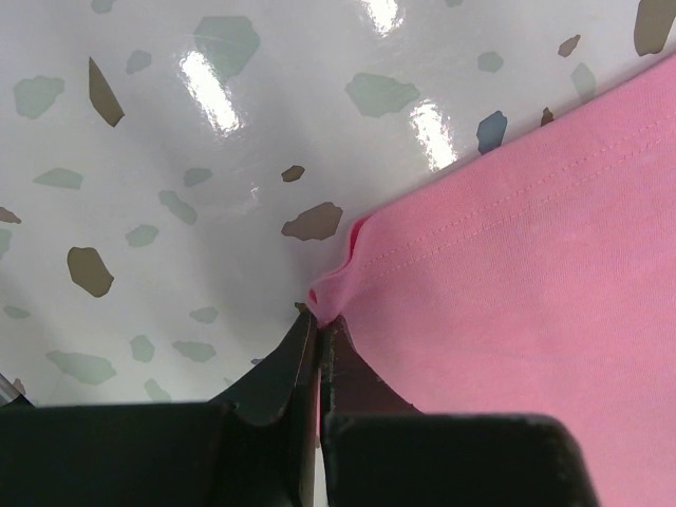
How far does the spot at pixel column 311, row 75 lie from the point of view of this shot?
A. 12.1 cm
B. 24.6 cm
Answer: A
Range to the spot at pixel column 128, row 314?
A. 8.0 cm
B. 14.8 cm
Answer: B
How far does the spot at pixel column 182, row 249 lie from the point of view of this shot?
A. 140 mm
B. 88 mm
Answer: A
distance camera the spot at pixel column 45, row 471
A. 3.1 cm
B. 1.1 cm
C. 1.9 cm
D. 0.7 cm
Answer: A
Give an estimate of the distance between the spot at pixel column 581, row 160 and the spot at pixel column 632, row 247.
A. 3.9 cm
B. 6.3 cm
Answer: A
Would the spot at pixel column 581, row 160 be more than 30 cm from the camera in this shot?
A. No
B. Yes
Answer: A
